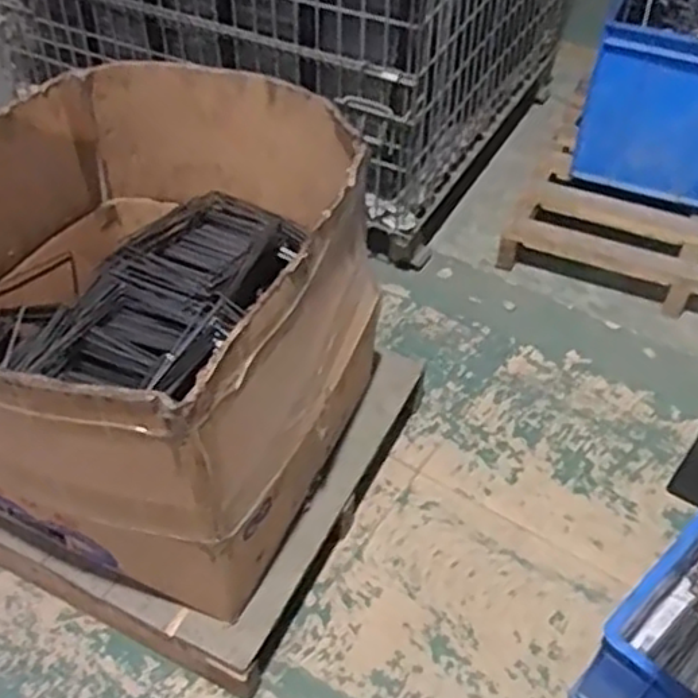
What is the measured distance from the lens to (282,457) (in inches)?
42.69

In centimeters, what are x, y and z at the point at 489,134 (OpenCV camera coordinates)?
(35.7, -54.7, 213.9)

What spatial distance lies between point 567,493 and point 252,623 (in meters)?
0.659

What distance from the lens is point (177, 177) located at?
1.526 meters

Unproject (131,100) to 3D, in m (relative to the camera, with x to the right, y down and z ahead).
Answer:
(-0.373, -0.422, 1.383)

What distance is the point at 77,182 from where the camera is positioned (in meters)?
1.431

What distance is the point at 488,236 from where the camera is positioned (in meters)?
2.067

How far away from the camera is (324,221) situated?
1049 mm

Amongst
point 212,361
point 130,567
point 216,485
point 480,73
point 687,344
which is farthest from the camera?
point 480,73

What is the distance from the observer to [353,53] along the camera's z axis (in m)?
1.637

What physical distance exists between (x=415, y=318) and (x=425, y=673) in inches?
32.14

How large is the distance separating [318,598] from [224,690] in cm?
21.4

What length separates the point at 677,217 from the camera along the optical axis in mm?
1968

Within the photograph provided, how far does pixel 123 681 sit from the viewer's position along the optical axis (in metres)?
1.221

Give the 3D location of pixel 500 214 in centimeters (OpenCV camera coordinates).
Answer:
(37.3, -32.9, 205.9)

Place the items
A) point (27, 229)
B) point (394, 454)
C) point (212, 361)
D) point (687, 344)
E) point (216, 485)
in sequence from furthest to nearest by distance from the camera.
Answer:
point (687, 344) → point (394, 454) → point (27, 229) → point (216, 485) → point (212, 361)

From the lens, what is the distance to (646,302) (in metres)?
1.855

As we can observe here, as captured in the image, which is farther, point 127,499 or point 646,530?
point 646,530

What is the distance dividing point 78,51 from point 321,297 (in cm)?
125.2

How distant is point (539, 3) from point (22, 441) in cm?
185.5

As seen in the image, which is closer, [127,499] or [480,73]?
[127,499]

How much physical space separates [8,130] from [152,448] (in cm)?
65.3

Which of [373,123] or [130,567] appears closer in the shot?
[130,567]
